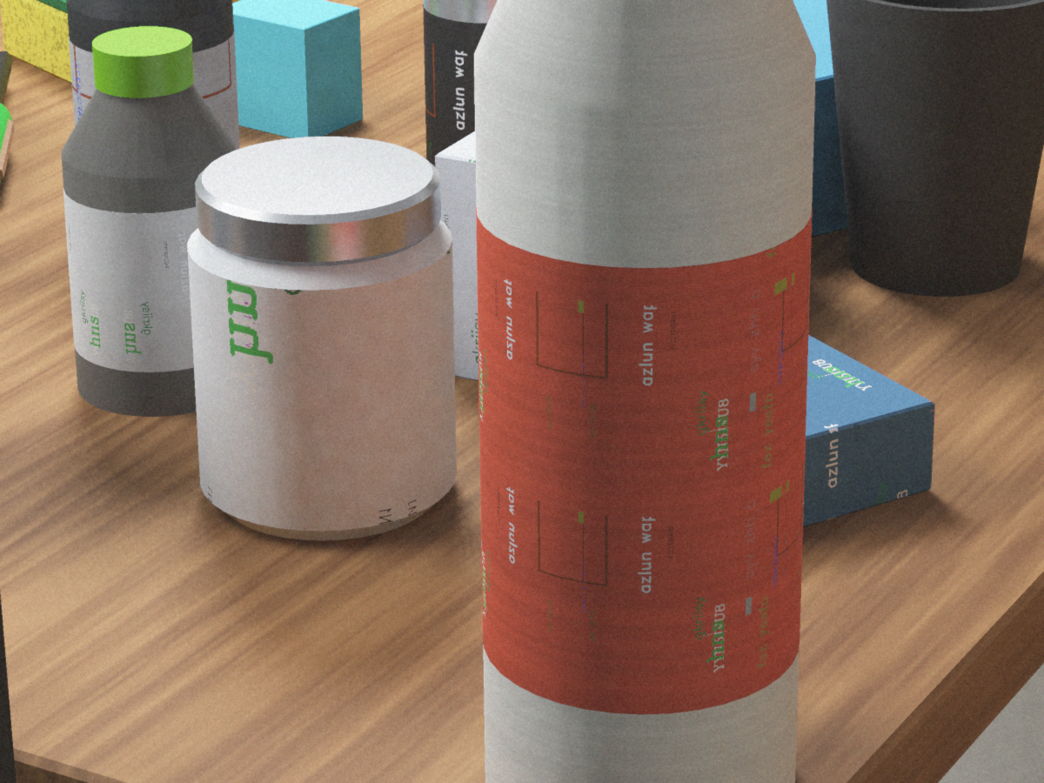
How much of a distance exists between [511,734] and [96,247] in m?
0.280

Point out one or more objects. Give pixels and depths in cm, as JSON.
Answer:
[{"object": "jar", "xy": [323, 337], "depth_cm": 88.5}]

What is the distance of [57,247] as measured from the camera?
1131mm

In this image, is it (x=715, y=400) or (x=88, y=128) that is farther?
(x=88, y=128)

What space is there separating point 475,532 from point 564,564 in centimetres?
19.0

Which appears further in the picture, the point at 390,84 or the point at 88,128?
the point at 390,84

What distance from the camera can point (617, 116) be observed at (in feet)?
2.246

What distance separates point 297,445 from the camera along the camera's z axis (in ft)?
2.947

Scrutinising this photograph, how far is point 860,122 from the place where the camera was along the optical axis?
3.497 feet

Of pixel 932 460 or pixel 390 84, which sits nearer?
pixel 932 460

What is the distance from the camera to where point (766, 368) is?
71.9 centimetres

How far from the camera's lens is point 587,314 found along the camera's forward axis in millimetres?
704

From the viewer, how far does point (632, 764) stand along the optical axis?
0.747 meters

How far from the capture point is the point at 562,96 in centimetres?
68.8

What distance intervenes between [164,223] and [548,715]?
27.9 centimetres

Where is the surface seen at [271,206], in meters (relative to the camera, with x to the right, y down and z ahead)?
(-0.068, -0.050, 0.882)

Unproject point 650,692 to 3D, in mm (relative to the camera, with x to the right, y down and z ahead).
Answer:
(29, 69, 739)

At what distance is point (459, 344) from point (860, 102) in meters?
0.160
